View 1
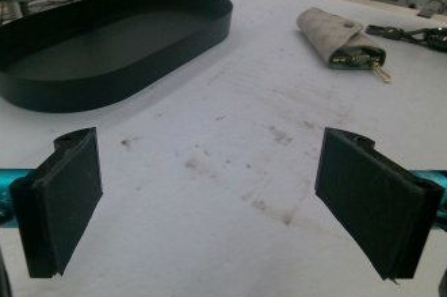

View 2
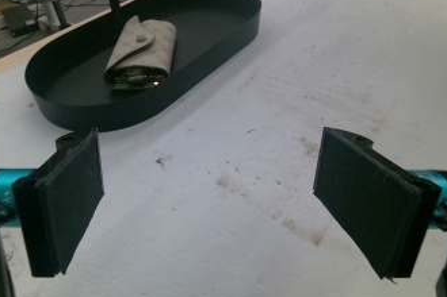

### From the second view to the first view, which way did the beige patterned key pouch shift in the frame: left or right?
right

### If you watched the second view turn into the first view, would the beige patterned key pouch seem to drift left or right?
right

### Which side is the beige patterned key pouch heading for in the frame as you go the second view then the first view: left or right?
right

